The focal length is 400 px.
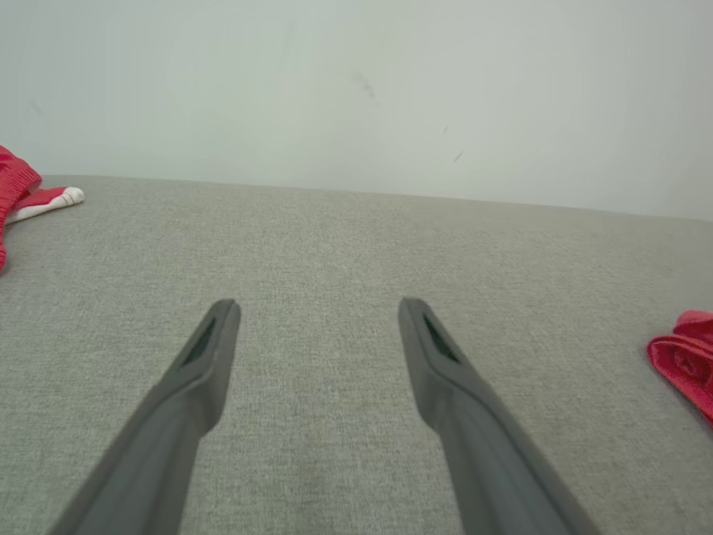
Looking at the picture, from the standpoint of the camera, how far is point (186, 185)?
1.244 ft

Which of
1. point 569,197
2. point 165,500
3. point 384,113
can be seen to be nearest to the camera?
point 165,500

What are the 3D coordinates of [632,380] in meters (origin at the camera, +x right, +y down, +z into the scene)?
(0.154, 0.063, 0.236)

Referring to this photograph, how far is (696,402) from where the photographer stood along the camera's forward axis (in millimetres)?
226

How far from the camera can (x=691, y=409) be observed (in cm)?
22.7

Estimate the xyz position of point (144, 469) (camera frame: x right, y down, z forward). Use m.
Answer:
(-0.034, 0.032, 0.058)

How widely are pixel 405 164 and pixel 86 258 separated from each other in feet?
1.534

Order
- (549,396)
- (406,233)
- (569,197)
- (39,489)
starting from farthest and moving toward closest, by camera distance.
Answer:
(569,197)
(406,233)
(549,396)
(39,489)

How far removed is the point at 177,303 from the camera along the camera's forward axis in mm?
220

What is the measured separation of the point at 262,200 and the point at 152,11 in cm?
29.6

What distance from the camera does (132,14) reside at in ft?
1.445

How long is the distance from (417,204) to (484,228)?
0.070m

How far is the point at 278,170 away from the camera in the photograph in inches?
22.63

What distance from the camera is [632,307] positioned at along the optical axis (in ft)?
0.971

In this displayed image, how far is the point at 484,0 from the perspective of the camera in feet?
1.689

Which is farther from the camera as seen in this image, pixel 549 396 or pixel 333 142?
pixel 333 142

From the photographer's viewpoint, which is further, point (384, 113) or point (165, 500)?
point (384, 113)

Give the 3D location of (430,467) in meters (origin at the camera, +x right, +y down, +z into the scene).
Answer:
(0.031, 0.086, 0.171)

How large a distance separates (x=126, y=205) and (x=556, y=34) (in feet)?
1.879

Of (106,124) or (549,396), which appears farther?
(106,124)

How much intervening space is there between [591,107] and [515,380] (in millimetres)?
559

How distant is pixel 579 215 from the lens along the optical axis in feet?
1.513

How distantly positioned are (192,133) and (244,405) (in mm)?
459
